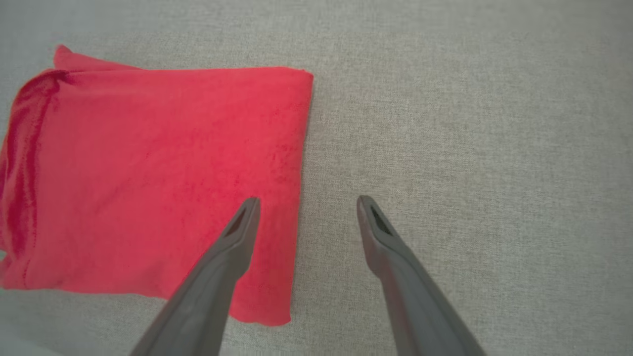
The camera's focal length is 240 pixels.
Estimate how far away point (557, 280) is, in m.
0.144
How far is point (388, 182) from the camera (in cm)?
16.5
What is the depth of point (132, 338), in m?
0.161
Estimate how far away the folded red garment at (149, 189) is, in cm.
16.9
